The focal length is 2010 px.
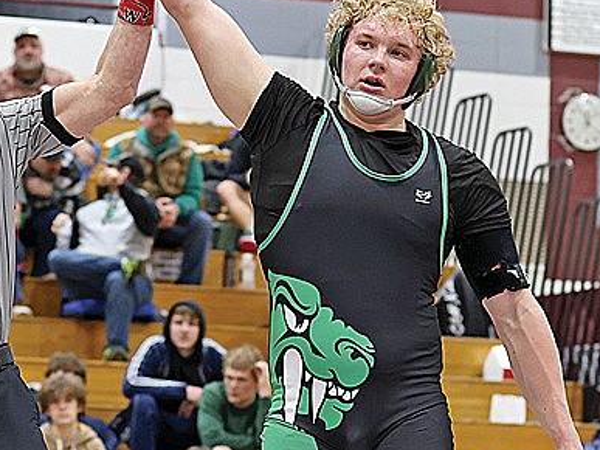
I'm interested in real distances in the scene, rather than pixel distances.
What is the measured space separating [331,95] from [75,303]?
423 cm

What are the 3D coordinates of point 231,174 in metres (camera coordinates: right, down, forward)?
(-0.44, -0.33, 13.12)

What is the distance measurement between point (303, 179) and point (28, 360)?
6757 millimetres

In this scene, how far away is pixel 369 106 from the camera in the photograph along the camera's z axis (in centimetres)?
412

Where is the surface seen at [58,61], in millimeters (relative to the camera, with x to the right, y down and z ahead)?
(-1707, -1152, 14229)

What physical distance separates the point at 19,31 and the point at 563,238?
415cm

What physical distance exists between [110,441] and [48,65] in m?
4.79

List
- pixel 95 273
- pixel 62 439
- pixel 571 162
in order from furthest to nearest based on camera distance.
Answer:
pixel 571 162 → pixel 95 273 → pixel 62 439

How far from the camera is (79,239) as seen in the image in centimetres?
1137

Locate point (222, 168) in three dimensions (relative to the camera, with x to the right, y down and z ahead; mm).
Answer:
(-507, -369, 13175)

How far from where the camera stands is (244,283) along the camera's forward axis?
12.9 metres

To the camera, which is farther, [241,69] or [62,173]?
[62,173]

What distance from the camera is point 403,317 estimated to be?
13.3 ft

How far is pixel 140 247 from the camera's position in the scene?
442 inches

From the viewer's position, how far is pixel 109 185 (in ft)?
37.0

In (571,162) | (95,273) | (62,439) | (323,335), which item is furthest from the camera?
(571,162)

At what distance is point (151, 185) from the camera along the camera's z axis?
11873mm

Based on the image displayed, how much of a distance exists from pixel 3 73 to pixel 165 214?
55.5 inches

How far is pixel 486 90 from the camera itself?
1529 centimetres

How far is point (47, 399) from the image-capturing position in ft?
30.1

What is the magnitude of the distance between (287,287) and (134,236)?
7168 millimetres

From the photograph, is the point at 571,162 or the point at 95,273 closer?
the point at 95,273

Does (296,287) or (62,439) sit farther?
(62,439)
